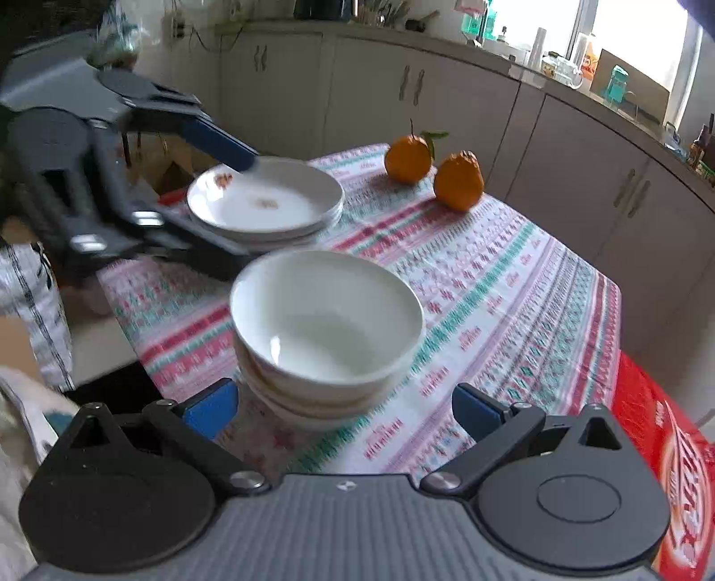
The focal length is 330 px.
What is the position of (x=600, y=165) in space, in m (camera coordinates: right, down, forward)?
(0.785, -0.436, 0.732)

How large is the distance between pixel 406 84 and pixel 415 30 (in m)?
0.572

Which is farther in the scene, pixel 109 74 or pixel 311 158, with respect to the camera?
pixel 311 158

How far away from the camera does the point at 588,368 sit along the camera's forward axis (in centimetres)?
31.2

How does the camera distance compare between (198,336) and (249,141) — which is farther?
(249,141)

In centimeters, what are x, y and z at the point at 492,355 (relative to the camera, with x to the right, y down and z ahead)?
(14.5, 4.8, 30.5)

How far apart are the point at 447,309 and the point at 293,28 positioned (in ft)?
4.848

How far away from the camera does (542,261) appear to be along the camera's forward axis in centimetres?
44.6

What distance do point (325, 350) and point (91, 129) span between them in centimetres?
19.2

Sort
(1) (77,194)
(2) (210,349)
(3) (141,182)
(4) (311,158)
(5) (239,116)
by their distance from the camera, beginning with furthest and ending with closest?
1. (5) (239,116)
2. (4) (311,158)
3. (3) (141,182)
4. (2) (210,349)
5. (1) (77,194)

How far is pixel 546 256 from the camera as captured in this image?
46.1 centimetres

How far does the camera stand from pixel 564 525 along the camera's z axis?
0.037 m

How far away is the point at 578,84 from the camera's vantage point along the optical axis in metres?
0.727

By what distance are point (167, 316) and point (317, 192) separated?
0.793 feet

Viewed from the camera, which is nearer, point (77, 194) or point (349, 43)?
point (77, 194)

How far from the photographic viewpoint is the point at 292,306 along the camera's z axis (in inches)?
8.93

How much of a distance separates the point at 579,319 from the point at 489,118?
33.27 inches

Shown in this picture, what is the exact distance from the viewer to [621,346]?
3.077 feet

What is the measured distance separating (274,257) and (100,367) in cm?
90.9

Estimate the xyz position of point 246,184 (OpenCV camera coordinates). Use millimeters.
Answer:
(-132, -163, 411)

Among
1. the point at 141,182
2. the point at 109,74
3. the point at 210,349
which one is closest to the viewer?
the point at 109,74

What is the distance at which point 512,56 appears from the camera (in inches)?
38.23

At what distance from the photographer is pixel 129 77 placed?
13.7cm
